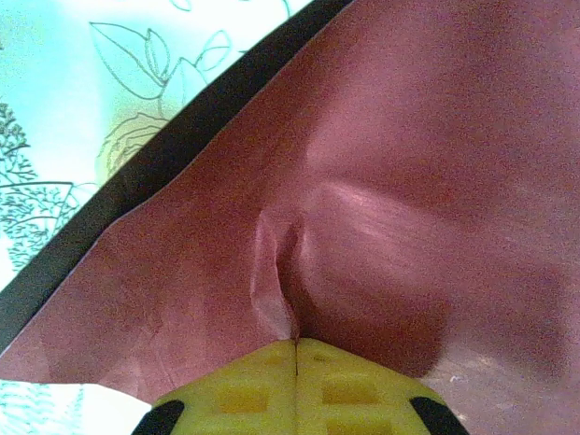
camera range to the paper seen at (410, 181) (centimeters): 8
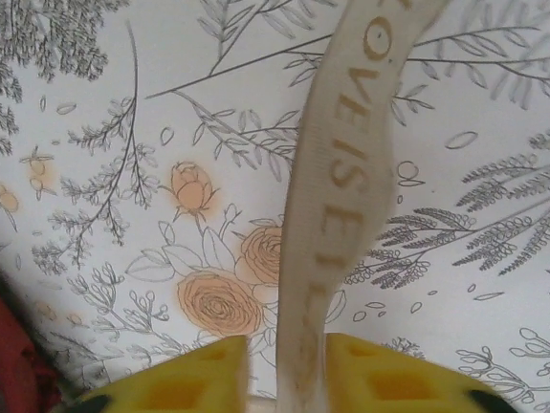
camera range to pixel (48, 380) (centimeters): 21
